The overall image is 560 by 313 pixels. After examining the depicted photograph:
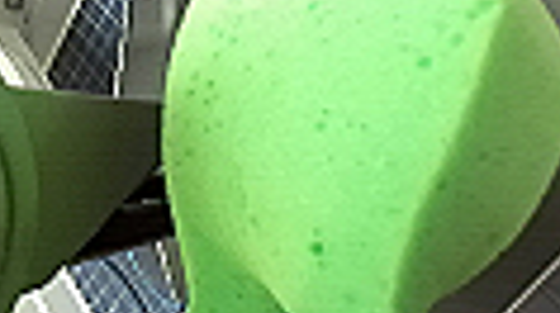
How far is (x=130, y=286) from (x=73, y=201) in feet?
3.15

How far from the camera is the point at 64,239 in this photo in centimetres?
15.4

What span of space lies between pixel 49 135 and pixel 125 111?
37mm

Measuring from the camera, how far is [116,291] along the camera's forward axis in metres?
1.04

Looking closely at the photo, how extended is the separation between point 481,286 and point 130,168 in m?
0.34

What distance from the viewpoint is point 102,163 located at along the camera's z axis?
0.544 ft

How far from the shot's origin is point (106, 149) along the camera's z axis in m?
0.17

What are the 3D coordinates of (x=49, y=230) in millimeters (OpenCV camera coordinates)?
(-85, 27, 148)

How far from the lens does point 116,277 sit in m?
1.04

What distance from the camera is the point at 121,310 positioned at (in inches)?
40.81

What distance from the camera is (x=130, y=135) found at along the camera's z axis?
7.00 inches

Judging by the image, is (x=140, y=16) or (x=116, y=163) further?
(x=140, y=16)

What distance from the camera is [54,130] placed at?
0.15 m

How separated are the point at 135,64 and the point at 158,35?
58mm

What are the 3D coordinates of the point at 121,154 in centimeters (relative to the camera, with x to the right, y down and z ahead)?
(-6.8, -0.1, 17.4)

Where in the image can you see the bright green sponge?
(363, 144)
